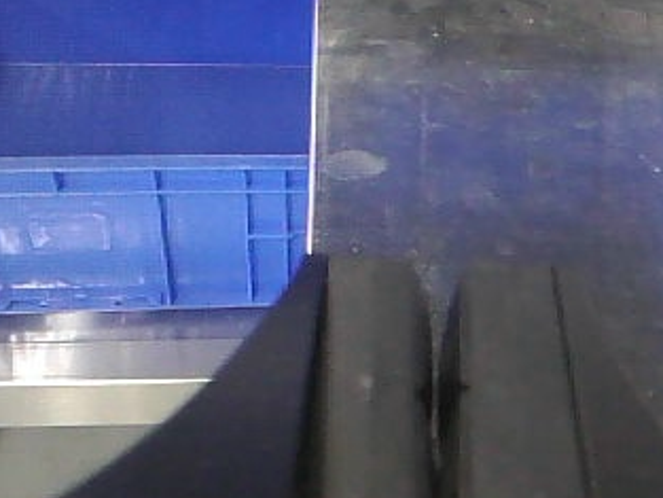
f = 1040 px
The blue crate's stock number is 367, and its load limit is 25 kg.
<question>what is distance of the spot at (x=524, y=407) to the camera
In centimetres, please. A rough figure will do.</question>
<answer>9 cm</answer>
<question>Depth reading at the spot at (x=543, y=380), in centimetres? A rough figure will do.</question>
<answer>10 cm</answer>
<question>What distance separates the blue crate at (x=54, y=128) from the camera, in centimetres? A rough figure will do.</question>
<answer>101 cm</answer>
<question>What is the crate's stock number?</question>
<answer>The blue crate's stock number is 367.</answer>
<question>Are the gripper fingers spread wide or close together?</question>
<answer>Close together</answer>
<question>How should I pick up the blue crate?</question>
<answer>Grip it firmly by the rim</answer>
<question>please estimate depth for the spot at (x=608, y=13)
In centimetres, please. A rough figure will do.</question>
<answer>48 cm</answer>
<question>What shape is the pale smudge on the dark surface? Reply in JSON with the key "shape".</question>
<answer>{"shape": "oval"}</answer>
